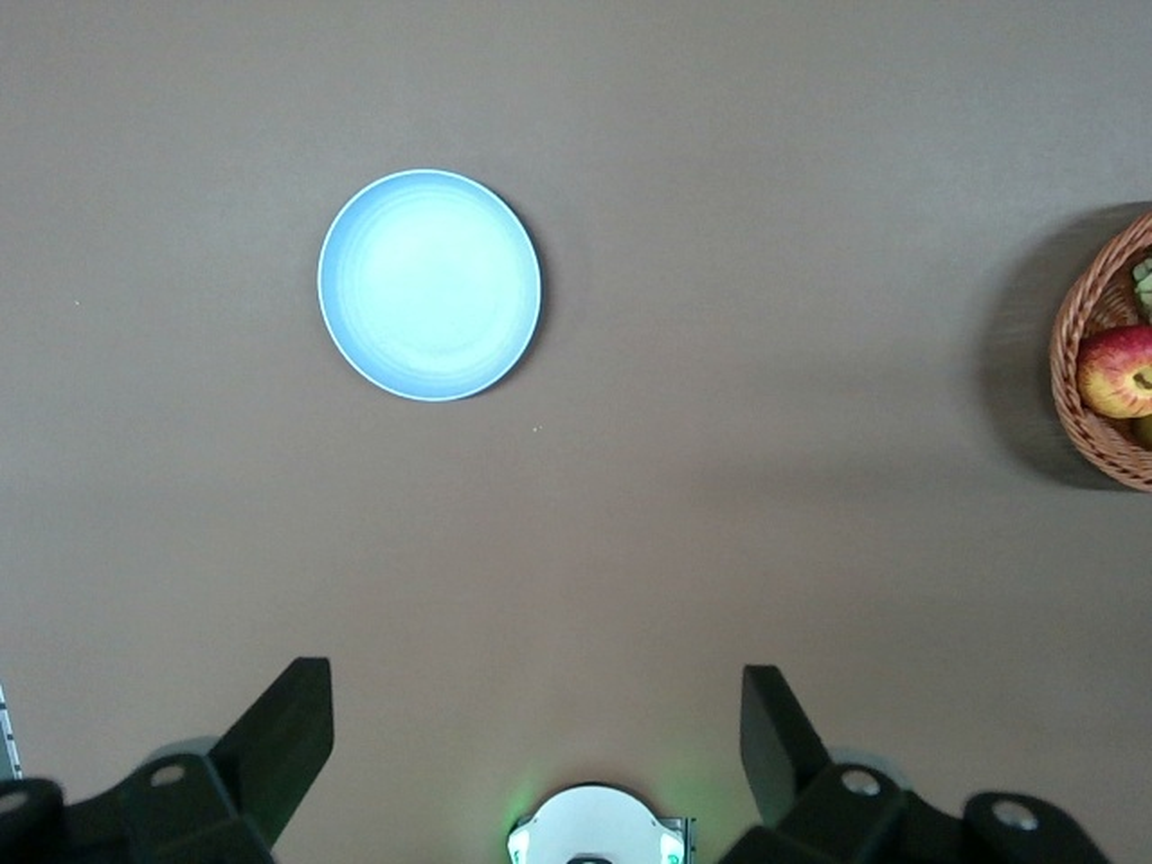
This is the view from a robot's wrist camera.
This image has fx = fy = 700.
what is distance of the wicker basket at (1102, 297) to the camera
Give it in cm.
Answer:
58.3 cm
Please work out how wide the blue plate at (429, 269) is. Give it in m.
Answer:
0.197 m
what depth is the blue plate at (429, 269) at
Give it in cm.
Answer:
62.7 cm
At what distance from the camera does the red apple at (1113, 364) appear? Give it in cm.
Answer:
53.9 cm
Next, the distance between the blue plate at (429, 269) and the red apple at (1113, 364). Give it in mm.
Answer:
566 mm
